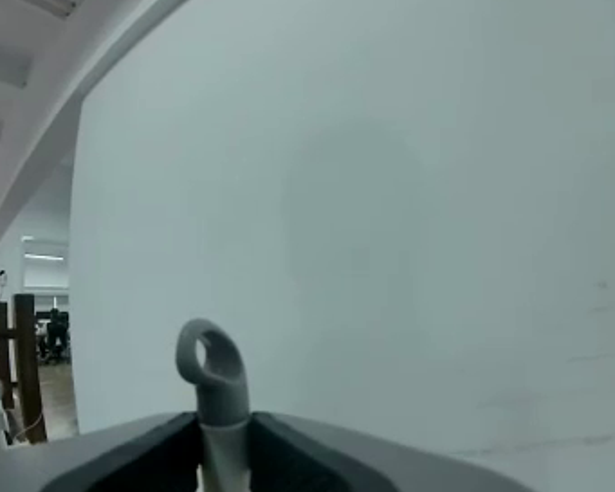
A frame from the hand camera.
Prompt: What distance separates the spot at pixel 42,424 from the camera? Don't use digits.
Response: one hundred ten centimetres

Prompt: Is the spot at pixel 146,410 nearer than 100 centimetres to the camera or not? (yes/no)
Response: yes

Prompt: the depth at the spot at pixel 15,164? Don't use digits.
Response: one hundred thirty centimetres

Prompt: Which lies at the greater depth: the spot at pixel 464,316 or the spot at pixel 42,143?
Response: the spot at pixel 42,143

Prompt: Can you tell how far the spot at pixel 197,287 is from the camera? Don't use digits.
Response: fifty-two centimetres

